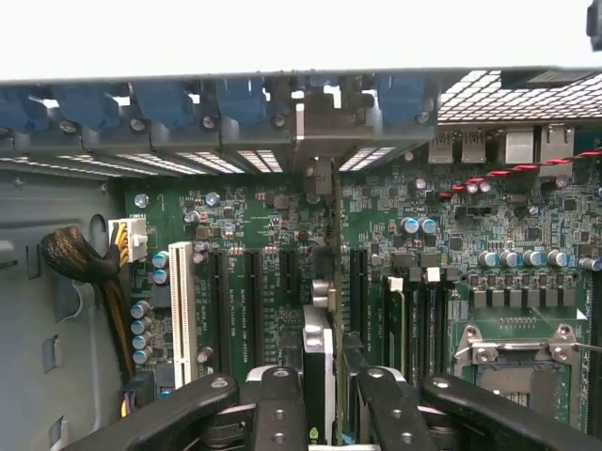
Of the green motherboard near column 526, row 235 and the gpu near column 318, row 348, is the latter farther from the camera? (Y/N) N
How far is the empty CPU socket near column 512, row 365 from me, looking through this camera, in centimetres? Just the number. 21.8
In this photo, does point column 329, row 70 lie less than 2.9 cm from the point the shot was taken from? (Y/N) N
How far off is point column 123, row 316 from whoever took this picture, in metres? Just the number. 0.210
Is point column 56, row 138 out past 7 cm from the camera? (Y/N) Y
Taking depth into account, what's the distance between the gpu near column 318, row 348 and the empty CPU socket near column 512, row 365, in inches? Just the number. 5.7
